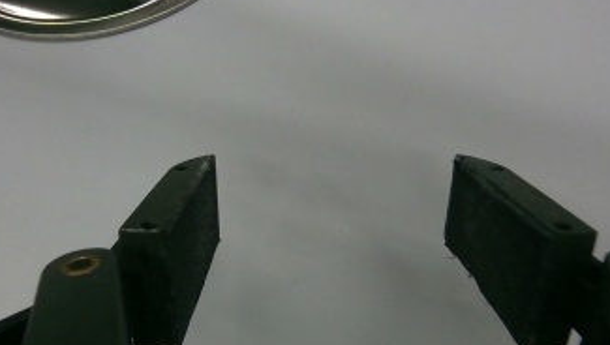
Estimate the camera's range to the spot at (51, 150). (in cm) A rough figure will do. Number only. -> 14
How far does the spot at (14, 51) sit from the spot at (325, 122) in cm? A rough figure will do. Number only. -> 13
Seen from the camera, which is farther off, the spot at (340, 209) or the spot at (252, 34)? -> spot at (252, 34)
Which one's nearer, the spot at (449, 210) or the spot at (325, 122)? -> spot at (449, 210)
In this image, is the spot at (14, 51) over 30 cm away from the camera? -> nope
